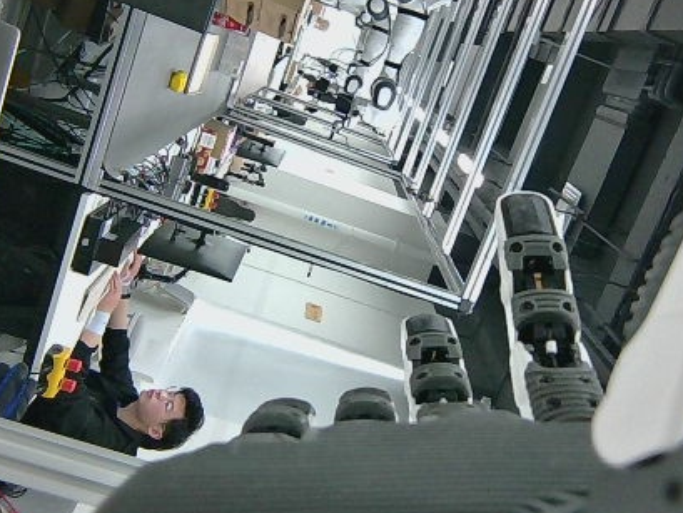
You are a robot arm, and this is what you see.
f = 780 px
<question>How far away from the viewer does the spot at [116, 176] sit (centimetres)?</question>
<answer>Roughly 247.2 centimeters.</answer>
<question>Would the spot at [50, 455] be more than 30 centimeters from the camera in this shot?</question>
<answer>yep</answer>
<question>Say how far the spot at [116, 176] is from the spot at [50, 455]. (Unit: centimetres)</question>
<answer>About 200.5 centimeters, straight-line.</answer>
